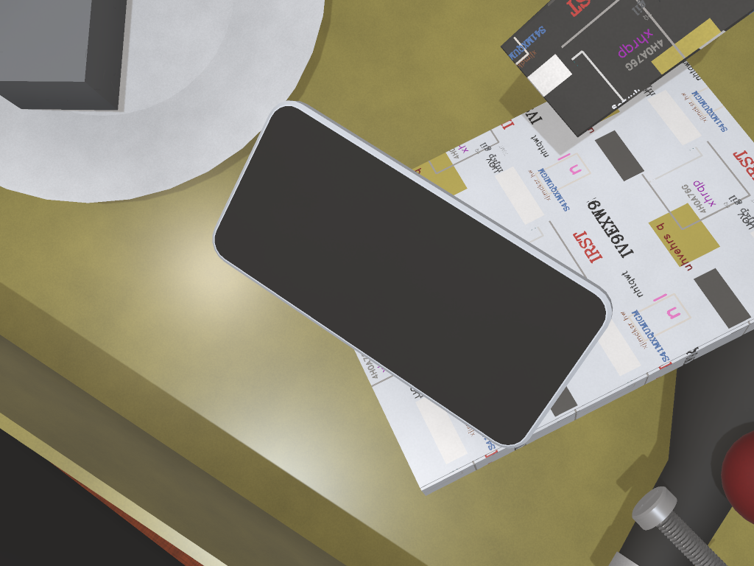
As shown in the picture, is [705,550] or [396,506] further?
[396,506]

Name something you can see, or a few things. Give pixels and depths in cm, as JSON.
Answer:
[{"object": "phone", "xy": [409, 274], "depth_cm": 31.9}]

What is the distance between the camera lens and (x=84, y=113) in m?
0.420

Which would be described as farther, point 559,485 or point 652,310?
point 559,485

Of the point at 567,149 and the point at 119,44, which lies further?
the point at 119,44

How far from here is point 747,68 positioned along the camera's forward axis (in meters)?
0.432

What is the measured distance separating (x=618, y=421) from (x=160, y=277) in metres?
0.237

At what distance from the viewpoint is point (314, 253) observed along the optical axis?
0.330m

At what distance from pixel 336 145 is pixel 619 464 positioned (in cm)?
21.4

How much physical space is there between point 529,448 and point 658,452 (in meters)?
0.063

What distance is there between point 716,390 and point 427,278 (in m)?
0.138

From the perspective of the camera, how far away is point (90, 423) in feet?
1.163

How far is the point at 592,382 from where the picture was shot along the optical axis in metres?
0.331

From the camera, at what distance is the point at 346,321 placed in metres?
0.332

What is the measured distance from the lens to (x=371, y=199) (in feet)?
1.045

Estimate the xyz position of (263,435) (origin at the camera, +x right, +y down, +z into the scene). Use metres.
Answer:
(-0.055, 0.074, 0.406)

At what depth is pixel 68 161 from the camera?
407 mm

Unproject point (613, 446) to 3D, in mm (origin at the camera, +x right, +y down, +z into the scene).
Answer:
(116, 80, 408)
